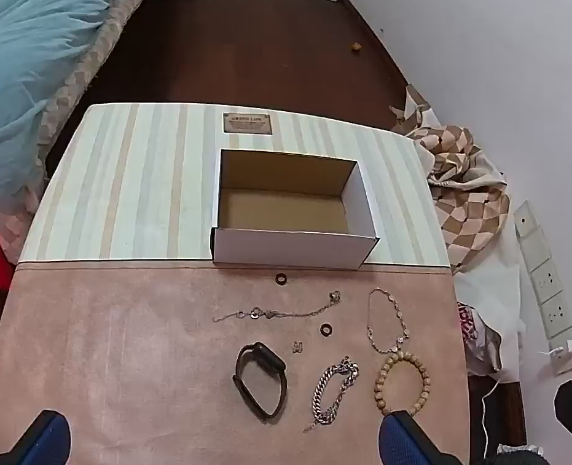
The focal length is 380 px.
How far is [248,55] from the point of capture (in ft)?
5.112

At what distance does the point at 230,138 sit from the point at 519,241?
0.798m

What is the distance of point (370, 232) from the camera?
421mm

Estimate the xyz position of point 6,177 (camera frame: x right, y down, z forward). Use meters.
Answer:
(-0.381, -0.096, 0.420)

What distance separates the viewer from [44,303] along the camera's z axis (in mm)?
358

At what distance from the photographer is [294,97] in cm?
140.8

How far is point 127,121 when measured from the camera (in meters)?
0.548

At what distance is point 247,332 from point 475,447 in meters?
0.755

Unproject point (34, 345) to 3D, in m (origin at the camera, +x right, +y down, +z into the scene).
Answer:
(-0.271, 0.114, 0.327)

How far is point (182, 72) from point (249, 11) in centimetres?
81.0

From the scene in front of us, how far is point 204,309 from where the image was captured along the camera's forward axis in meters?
0.392

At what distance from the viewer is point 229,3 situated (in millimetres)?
1941

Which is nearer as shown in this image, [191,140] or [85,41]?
[191,140]

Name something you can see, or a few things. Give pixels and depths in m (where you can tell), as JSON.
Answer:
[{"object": "looped beaded chain", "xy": [387, 320]}, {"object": "wooden bead bracelet", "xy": [401, 382]}, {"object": "black band", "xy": [260, 386]}, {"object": "small earring", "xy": [297, 347], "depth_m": 0.385}, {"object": "empty white box", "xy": [293, 246], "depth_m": 0.405}, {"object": "pink mat", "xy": [128, 378], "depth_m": 0.332}]

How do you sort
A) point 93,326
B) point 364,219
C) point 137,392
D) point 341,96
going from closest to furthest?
point 137,392 < point 93,326 < point 364,219 < point 341,96

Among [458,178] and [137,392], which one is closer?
[137,392]

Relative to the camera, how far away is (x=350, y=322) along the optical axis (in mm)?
417

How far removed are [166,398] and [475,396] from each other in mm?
830
